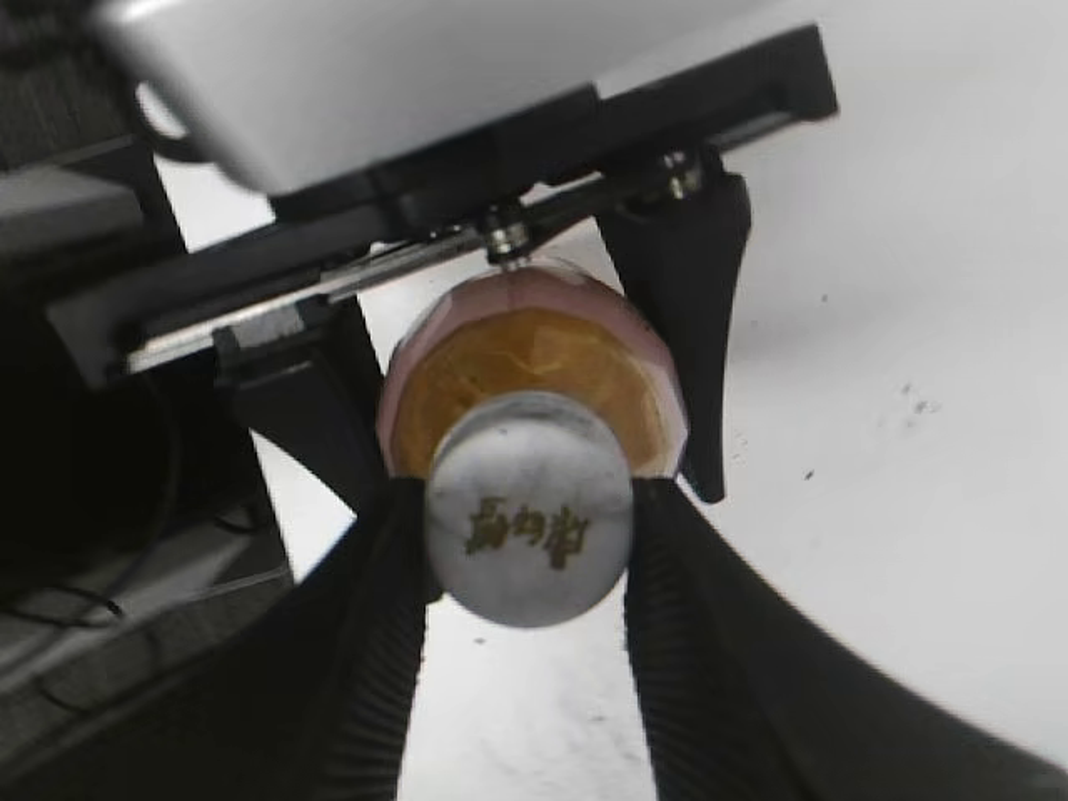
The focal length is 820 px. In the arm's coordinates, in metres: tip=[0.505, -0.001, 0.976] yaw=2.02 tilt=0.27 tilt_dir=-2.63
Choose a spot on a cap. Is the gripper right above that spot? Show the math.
Cap: at (526, 531)
Spot straight below the gripper: (529, 540)
Gap right in the image ≈ 0.000 m
Gap up in the image ≈ 0.004 m
Image right, in the arm's axes = (cos(yaw), sin(yaw)) = (cos(2.02), sin(2.02)) = (-0.434, 0.901)
Image up, in the arm's axes = (-sin(yaw), cos(yaw)) = (-0.901, -0.434)
Move = gap right × image right + gap up × image up = 0.000 × (-0.434, 0.901) + 0.004 × (-0.901, -0.434) = (-0.004, -0.002) m
Goal = tip + move = (0.505, -0.001) + (-0.004, -0.002) = (0.501, -0.003) m
Length of the move = √((-0.004)² + (-0.002)²) = 0.004 m
Lined up (within 0.02 m)? 0.004 < 0.02, so yes
